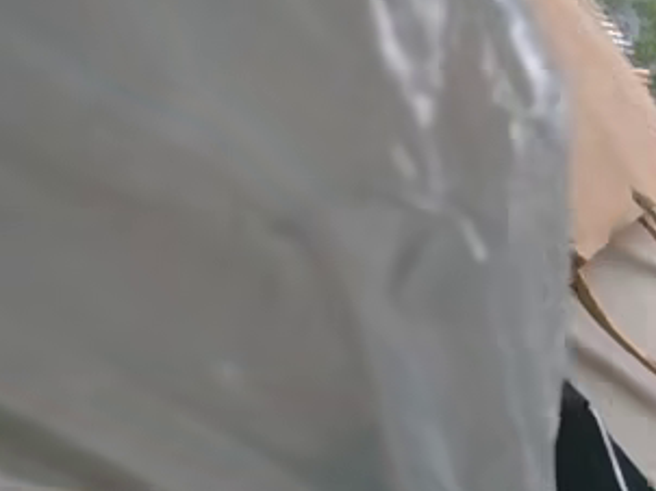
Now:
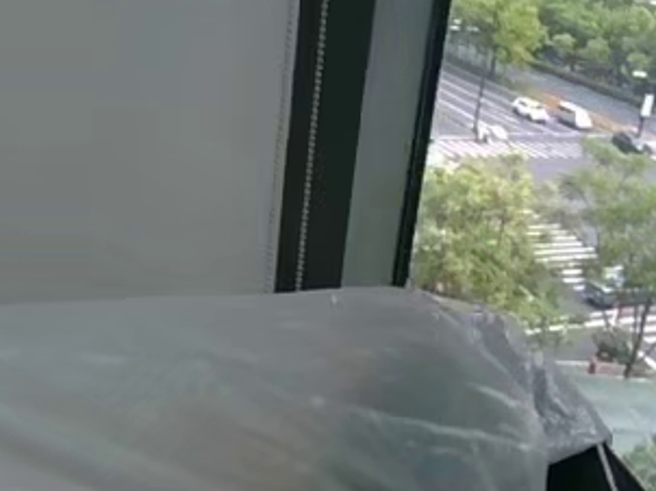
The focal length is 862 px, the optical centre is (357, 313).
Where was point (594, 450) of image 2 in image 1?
on the gripper
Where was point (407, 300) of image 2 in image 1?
moved
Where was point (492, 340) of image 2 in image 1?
moved
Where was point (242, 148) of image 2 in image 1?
out of view
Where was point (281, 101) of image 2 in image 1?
out of view
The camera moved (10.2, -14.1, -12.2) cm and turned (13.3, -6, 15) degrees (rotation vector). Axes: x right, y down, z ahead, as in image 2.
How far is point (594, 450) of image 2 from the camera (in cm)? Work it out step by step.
In image 1: it moves with the camera, so can't triangulate
Depth ≈ 7.1 cm
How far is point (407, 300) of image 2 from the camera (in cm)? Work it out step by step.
In image 1: it moved, so can't triangulate
Depth ≈ 8.9 cm
